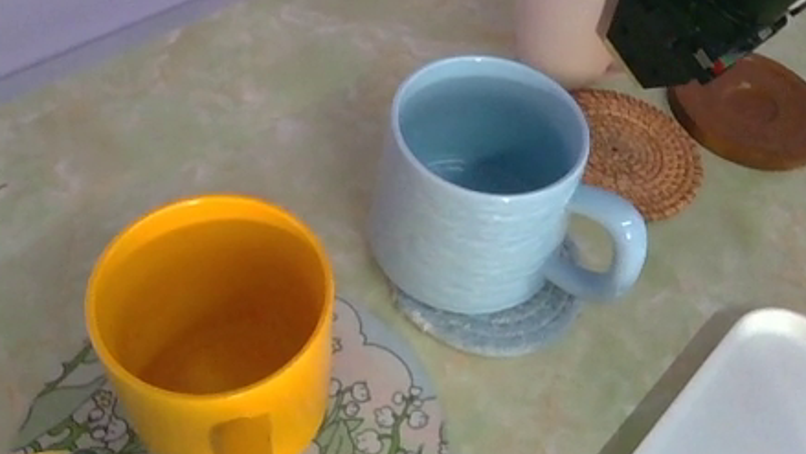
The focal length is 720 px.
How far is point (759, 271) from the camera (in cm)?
41.1
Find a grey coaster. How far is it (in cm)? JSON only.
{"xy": [489, 324], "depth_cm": 35.9}
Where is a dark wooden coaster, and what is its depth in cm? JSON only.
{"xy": [755, 111], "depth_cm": 48.4}
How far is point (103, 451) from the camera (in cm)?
30.0
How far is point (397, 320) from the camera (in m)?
0.360
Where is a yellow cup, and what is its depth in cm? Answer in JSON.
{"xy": [213, 333], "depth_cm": 32.3}
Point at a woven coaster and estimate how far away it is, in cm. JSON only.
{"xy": [643, 153], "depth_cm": 45.0}
